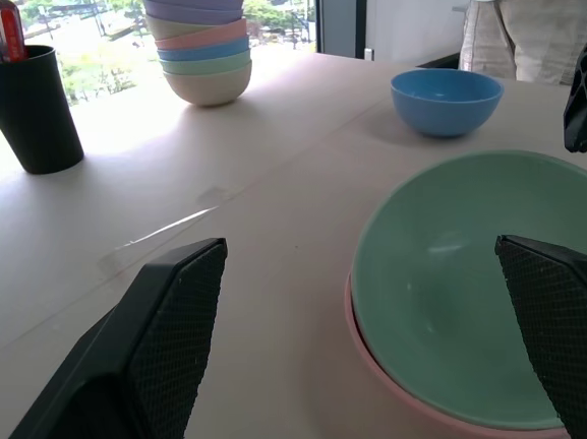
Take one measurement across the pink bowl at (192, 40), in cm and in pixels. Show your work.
Real span ≈ 11.3 cm
Edges: (161, 49), (246, 27)
Span in pixels = √((246 - 161)² + (49 - 27)²) = 88 px
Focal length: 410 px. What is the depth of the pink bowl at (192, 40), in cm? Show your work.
Distance = focal length · real span / span in pixels = 410 · 11.3 / 88 = 52.6 cm
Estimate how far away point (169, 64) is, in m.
0.523
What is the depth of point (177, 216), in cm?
35.5
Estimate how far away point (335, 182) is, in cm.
39.0
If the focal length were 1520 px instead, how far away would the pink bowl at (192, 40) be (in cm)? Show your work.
Distance = focal length · real span / span in pixels = 1520 · 11.3 / 88 = 195.2 cm
